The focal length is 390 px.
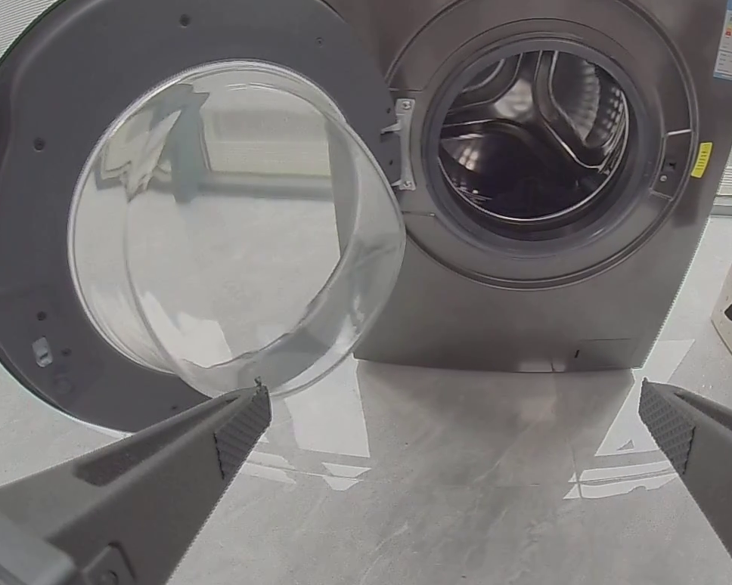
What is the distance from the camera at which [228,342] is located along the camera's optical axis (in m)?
0.405

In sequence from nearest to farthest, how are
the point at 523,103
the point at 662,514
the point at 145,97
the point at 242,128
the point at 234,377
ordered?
the point at 145,97 < the point at 242,128 < the point at 234,377 < the point at 662,514 < the point at 523,103

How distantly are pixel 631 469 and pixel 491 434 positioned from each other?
25.2 cm

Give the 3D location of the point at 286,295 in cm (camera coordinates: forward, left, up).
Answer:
(43.4, 8.6, -0.4)

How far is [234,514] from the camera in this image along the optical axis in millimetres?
608

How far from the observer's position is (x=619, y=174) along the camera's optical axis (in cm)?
48.1

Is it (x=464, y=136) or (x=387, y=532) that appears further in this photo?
(x=464, y=136)

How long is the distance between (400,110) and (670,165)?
1.285ft

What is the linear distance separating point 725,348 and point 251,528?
1020 mm

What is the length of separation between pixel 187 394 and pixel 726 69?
0.733m

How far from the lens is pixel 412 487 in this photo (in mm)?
623

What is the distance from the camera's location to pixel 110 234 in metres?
0.272

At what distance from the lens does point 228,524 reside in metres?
0.594

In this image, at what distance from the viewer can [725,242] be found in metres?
0.981

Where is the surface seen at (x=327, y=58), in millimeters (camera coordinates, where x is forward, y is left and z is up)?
(327, 43, 214)

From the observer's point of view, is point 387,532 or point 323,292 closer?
point 323,292

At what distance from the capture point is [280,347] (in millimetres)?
444

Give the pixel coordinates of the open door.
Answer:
(176, 203)
